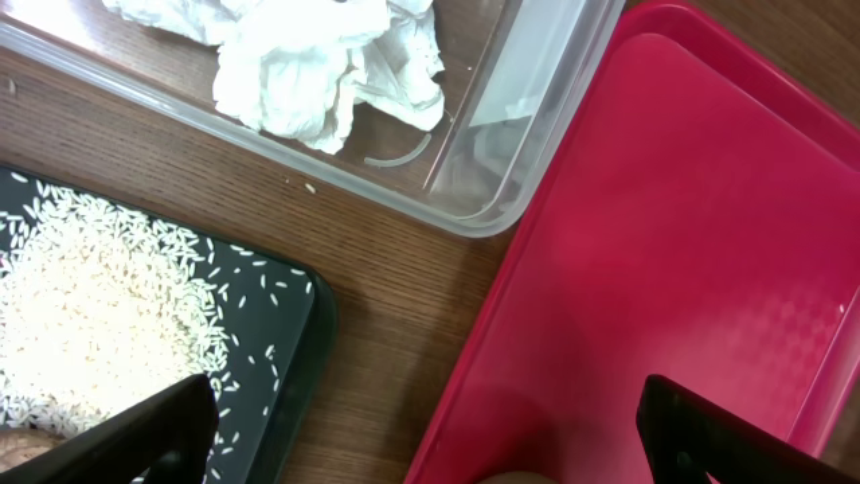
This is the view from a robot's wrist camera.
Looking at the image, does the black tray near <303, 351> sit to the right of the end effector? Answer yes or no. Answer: No
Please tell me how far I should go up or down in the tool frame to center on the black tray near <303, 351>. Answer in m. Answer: Down 0.081 metres
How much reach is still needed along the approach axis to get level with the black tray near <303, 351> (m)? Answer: 0.111 metres
